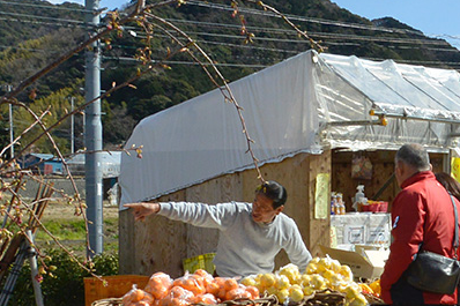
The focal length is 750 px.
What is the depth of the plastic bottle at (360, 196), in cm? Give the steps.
Edge pixels: (364, 185), (355, 210)
Real size ≈ 37.2 cm
Size in the image = √((364 − 355)² + (210 − 185)²) = 27 px
Distance from the camera = focal length × real size ÷ size in the image = 750 × 37.2 ÷ 27 = 1033.3 cm
